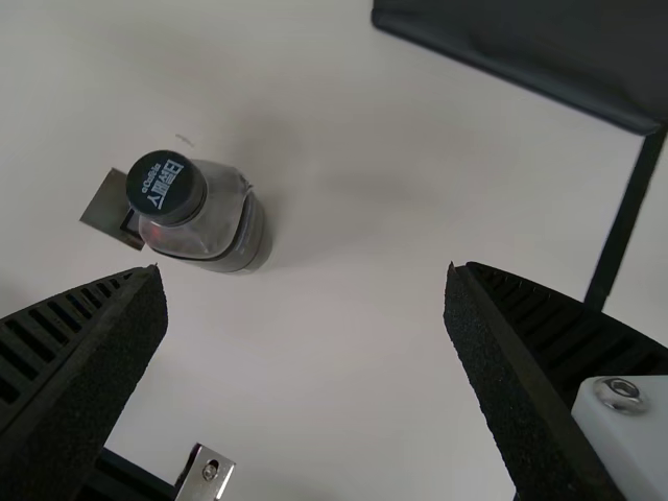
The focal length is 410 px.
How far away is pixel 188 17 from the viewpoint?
1.396 feet

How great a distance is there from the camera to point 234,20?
423 mm

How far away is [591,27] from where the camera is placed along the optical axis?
0.33 meters

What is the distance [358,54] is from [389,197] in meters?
0.15

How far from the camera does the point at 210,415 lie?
354 millimetres

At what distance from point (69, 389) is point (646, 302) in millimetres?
434

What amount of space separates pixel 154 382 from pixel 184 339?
0.04 m

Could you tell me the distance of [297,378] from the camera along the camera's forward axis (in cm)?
35.7

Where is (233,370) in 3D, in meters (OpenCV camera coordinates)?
(-0.089, 0.105, 0.360)

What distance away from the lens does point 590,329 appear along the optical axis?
0.08 metres

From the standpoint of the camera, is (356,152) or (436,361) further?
(356,152)

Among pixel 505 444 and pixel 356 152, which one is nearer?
pixel 505 444

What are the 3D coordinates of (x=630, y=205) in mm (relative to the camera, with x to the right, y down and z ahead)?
(274, -42, 375)

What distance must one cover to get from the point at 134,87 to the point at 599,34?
430mm

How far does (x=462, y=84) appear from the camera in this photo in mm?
401

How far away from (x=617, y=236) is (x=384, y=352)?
0.779 feet

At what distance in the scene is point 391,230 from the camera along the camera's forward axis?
0.38 m

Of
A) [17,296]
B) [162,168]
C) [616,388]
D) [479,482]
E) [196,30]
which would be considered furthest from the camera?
[196,30]

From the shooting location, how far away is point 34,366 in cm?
7.3

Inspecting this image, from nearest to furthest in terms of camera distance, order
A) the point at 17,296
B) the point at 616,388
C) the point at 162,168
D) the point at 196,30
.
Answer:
1. the point at 616,388
2. the point at 162,168
3. the point at 17,296
4. the point at 196,30

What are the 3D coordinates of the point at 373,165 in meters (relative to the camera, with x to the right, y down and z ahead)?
(0.036, -0.080, 0.389)

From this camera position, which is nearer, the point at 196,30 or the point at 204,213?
the point at 204,213
